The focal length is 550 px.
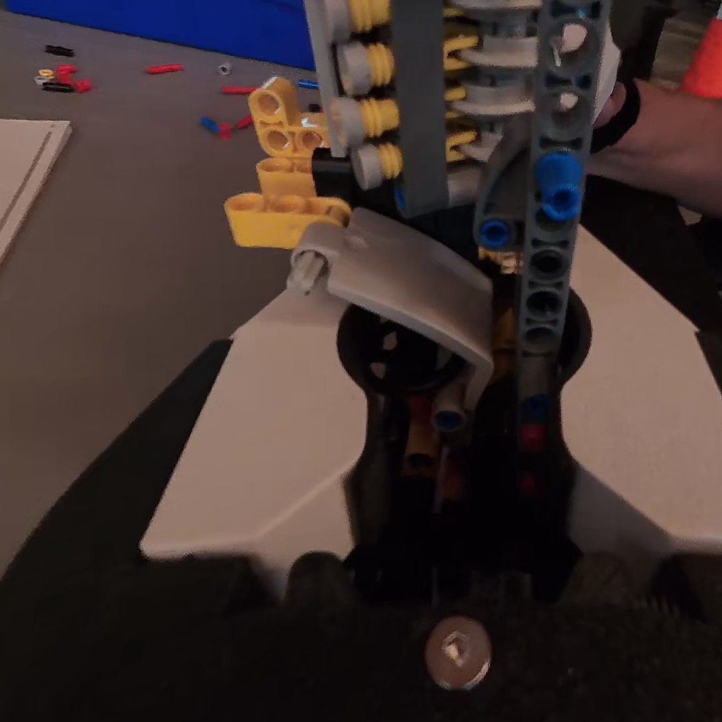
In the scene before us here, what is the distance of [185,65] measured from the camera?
1.387 feet

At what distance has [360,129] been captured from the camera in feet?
0.262

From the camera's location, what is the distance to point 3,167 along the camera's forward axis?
1.079 ft

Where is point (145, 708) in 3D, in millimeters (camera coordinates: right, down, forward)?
(-17, 28, 56)

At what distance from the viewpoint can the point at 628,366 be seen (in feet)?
0.266

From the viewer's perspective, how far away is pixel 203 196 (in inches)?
13.06

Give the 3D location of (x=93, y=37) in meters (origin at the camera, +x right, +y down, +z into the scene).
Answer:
(-0.199, -0.252, 0.435)

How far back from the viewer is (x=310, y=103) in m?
0.399

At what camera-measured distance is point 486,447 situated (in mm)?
114

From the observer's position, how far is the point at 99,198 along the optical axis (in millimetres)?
323

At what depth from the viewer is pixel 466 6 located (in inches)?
2.62
